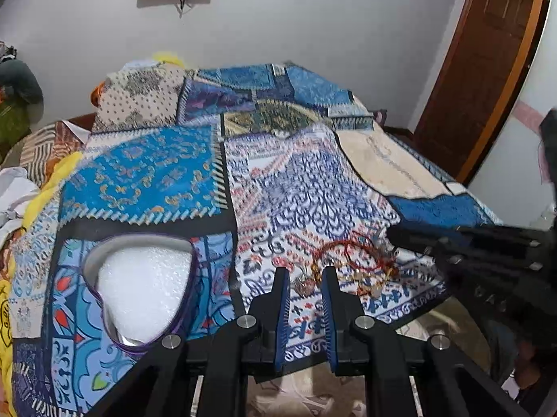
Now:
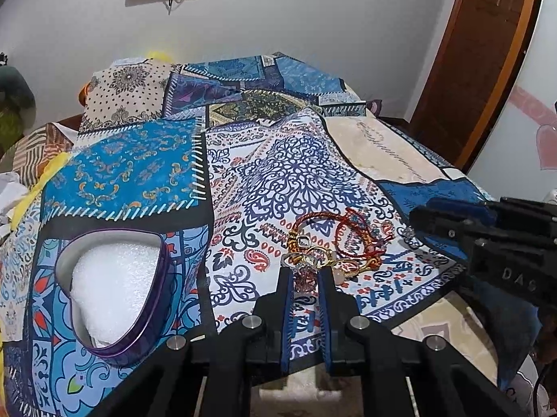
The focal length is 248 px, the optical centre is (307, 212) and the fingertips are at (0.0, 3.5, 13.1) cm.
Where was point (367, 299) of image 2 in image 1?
[379, 301]
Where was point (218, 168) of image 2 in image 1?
[237, 178]
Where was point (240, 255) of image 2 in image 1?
[268, 261]
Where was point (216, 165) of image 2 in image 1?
[235, 175]
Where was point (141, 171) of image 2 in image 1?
[163, 177]
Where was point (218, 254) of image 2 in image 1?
[247, 260]
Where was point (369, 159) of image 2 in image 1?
[379, 174]
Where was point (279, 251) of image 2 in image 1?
[302, 258]
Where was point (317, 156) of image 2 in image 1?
[332, 172]
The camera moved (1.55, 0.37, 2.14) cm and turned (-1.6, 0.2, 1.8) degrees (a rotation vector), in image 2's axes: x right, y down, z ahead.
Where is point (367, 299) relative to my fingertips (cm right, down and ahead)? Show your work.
Match in image 1: (379, 301)
Lens distortion: too large to triangulate
Estimated depth ~ 13.8 cm
Right of the camera ~ 3.6 cm
Down from the camera ~ 5.2 cm
Offset = (right, down, depth) - fingertips = (3.6, 5.2, 13.8) - (0.0, 3.5, 13.1) = (3.6, 1.7, 0.7) cm
Between the fingers? maybe
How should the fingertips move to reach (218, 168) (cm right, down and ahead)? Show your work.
Match in image 1: (237, 178)
Lens distortion: too large to triangulate
Estimated depth ~ 27.1 cm
Right of the camera ~ -10.4 cm
Down from the camera ~ -5.1 cm
Offset = (right, down, depth) - fingertips = (-10.4, -5.1, 27.1) - (0.0, 3.5, 13.1) = (-10.4, -8.6, 14.0) cm
Between the fingers? no
